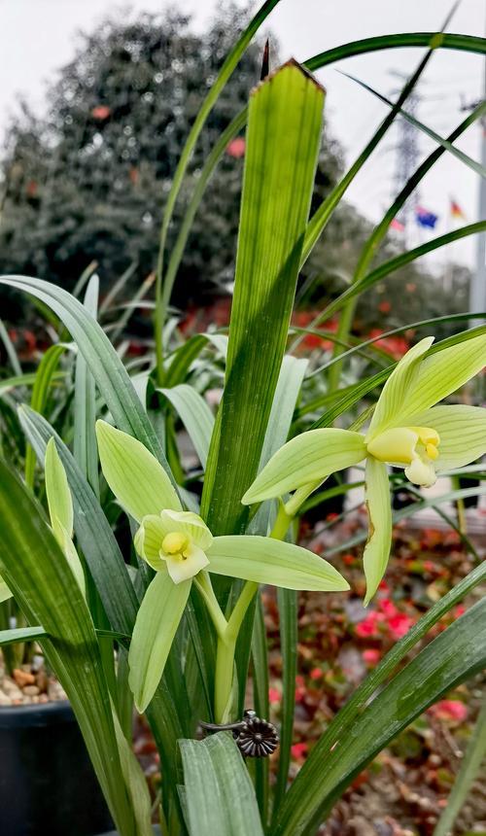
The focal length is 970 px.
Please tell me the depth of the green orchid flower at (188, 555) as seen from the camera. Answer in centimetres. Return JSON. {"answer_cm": 24.0}
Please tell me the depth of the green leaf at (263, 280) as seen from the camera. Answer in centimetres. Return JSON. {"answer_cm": 23.6}
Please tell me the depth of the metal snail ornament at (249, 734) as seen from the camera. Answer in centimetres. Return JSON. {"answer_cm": 27.4}
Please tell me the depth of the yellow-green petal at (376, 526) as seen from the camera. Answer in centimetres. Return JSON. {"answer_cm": 25.1}
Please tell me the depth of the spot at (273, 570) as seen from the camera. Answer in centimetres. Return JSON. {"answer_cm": 24.2}
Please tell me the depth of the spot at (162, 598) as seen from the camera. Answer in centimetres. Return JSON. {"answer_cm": 24.6}
